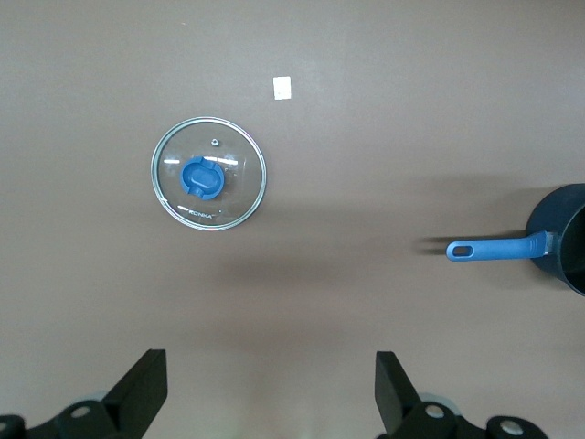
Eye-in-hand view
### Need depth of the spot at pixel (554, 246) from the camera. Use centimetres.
I'd estimate 50.4 centimetres.

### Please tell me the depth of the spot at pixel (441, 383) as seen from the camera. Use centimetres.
I'd estimate 64.1 centimetres.

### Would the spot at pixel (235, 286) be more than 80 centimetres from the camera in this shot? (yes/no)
No

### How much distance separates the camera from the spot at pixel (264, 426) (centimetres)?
I'd estimate 65.0 centimetres.

